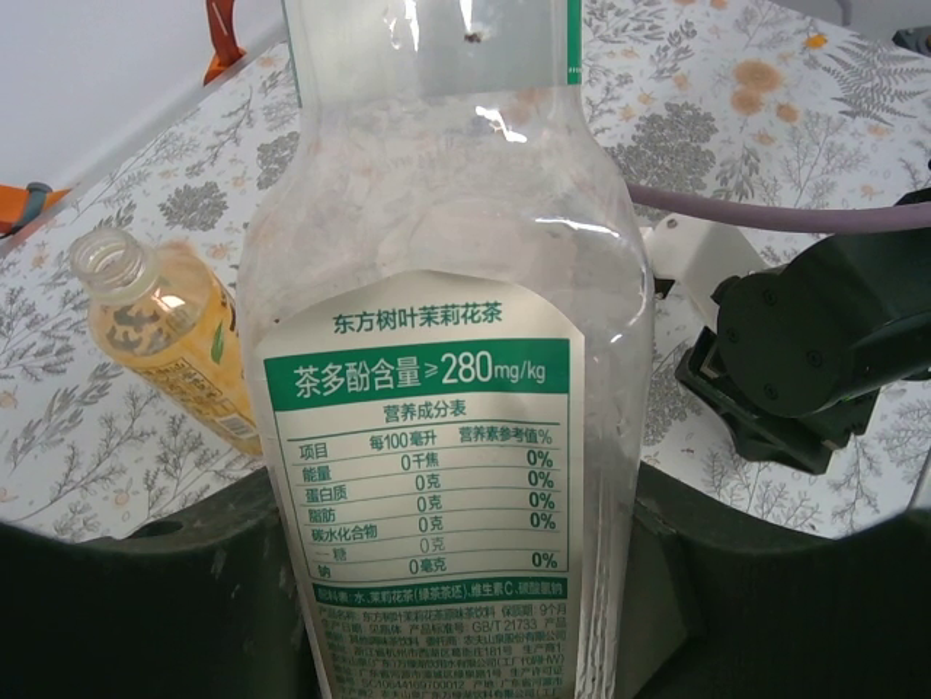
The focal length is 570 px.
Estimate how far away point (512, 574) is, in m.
0.082
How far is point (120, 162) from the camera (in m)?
0.559
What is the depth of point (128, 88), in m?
0.555
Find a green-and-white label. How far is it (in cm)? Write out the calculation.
Location: (425, 389)
Edges: (278, 485), (582, 485)
Size in pixels = 582 - 278 = 304 px
Actual size ≈ 4.2 cm
Distance from the camera = focal length * actual size / size in pixels = 570 * 4.2 / 304 = 7.9 cm
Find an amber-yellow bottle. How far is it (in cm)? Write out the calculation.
Location: (160, 312)
Edges: (146, 377), (217, 279)
Size in pixels = sqrt((217 - 146)^2 + (377 - 279)^2) = 121 px
Actual size ≈ 5.7 cm
Distance from the camera = focal length * actual size / size in pixels = 570 * 5.7 / 121 = 26.9 cm
